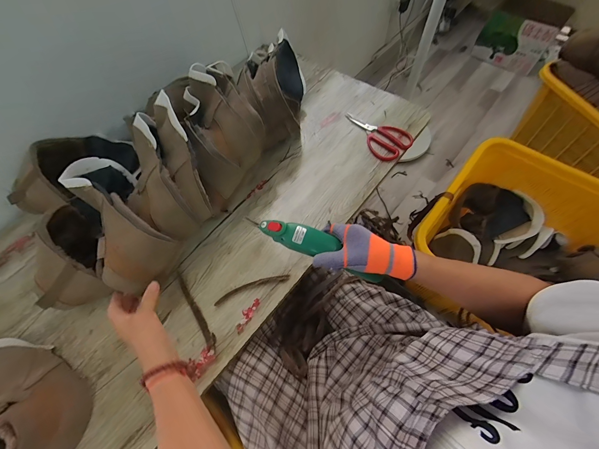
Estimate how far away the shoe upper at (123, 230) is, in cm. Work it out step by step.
Opposite edges: (72, 163), (155, 280)
True span parallel to the image plane ≈ 25.6 cm
Span in the image = √((155 - 72)² + (280 - 163)²) = 143 px
Focal length ≈ 280 px
Distance from the camera = focal length × true span / span in the image = 280 × 25.6 / 143 = 50.1 cm
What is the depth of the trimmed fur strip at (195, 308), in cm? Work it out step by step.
Opposite edges: (178, 268), (215, 350)
True span parallel to the image plane ≈ 16.4 cm
Span in the image = √((215 - 178)² + (350 - 268)²) = 90 px
Distance from the camera = focal length × true span / span in the image = 280 × 16.4 / 90 = 51.0 cm
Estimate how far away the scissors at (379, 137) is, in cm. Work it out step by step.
Opposite edges: (347, 118), (413, 137)
True span parallel to the image plane ≈ 17.2 cm
Span in the image = √((413 - 347)² + (137 - 118)²) = 69 px
Distance from the camera = focal length × true span / span in the image = 280 × 17.2 / 69 = 69.8 cm
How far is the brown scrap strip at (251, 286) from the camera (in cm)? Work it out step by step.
Opposite edges: (215, 302), (289, 274)
True span parallel to the image plane ≈ 14.9 cm
Span in the image = √((289 - 215)² + (302 - 274)²) = 79 px
Distance from the camera = focal length × true span / span in the image = 280 × 14.9 / 79 = 52.8 cm
